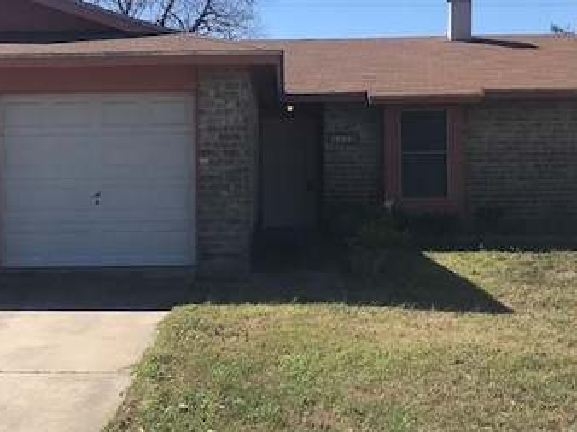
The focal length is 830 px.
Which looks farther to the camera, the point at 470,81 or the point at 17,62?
the point at 470,81

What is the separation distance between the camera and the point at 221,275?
9.91 meters

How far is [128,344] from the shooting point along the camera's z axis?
679cm

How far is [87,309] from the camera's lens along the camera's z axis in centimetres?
818

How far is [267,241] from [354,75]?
3.56 metres

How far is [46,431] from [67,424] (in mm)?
141

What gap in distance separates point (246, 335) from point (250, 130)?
4.23 m

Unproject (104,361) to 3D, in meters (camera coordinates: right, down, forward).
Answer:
(-1.40, 1.10, 6.28)

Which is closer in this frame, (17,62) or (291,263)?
(17,62)

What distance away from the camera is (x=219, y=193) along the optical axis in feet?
32.4

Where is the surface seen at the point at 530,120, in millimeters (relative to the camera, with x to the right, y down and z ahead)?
(4029, -1605, 14116)

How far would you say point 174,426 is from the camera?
4.71 metres

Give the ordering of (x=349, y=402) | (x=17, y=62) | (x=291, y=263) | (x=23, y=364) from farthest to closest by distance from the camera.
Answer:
(x=291, y=263) → (x=17, y=62) → (x=23, y=364) → (x=349, y=402)

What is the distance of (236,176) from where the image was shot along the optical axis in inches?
388

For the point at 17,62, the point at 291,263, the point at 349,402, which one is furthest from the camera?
the point at 291,263

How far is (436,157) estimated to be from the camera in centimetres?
1416

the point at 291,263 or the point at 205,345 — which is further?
the point at 291,263

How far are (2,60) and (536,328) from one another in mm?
6547

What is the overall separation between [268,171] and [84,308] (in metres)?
8.32

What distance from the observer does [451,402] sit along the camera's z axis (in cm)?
521

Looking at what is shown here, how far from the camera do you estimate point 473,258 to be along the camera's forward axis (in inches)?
463

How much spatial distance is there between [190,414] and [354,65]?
12.2 meters

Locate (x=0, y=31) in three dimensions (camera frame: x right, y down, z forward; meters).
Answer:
(-4.18, -2.68, 11.78)
